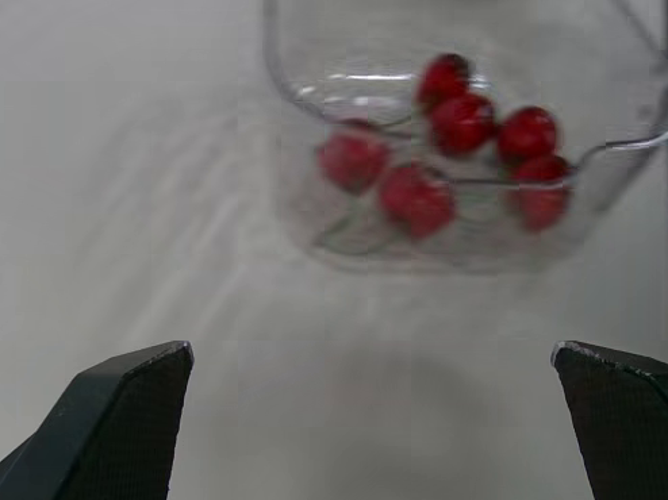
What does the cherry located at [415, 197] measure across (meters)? Approximately 0.036 meters.
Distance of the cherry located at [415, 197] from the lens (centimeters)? 23.7 centimeters from the camera.
